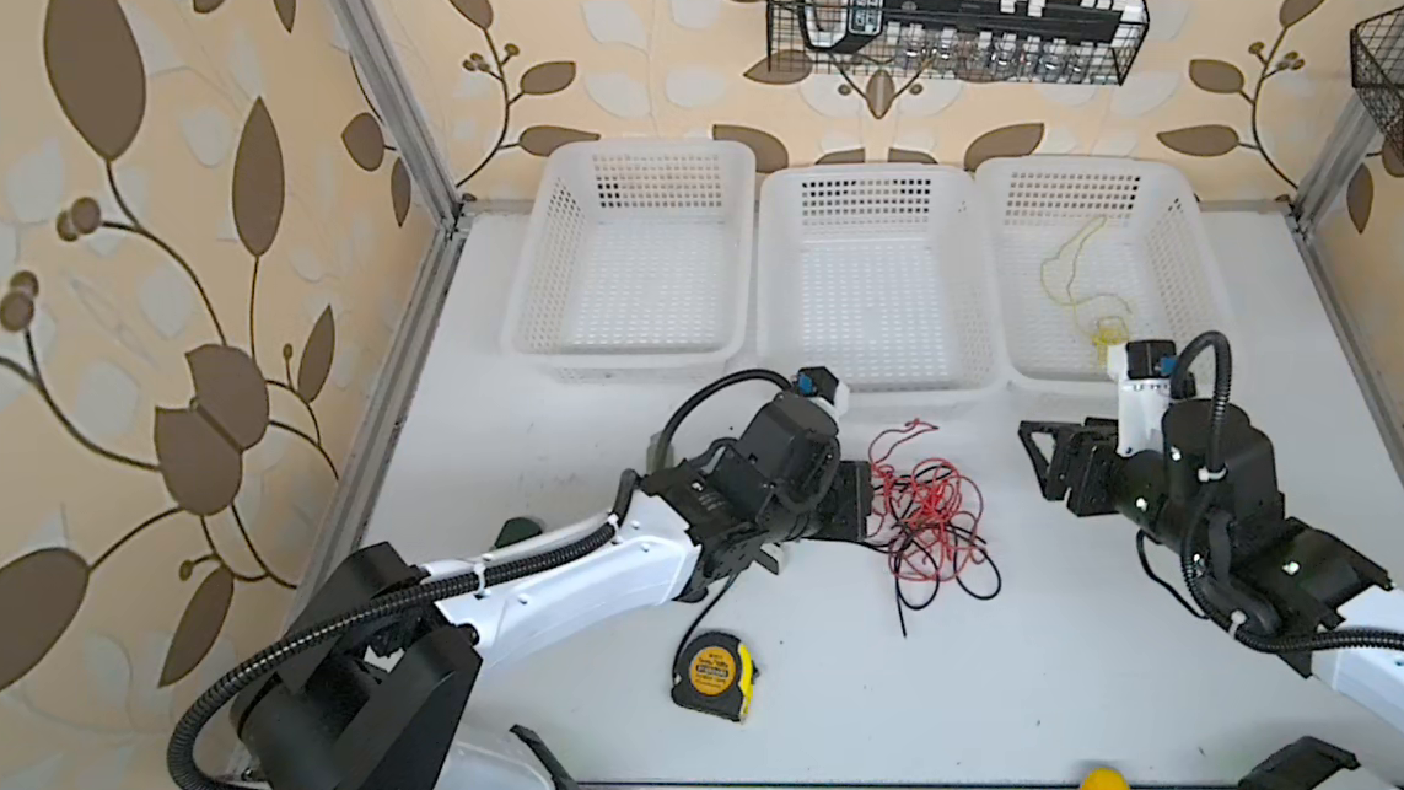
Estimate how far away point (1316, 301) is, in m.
1.129
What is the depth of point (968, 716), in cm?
81.7
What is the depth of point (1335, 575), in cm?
57.4
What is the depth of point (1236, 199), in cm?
124.0
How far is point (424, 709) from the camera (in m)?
0.420
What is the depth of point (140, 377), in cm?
72.2
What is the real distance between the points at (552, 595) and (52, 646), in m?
0.433
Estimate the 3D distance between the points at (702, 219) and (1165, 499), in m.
0.729
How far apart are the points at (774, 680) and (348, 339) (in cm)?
60.6
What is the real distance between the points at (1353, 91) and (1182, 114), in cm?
23.9
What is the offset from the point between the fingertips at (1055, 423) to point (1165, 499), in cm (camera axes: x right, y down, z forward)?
3.3, 3.1, -17.0
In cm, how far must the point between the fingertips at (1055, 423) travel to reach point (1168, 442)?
20.3
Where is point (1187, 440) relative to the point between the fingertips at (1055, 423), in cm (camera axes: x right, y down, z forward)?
3.6, -1.6, -20.3
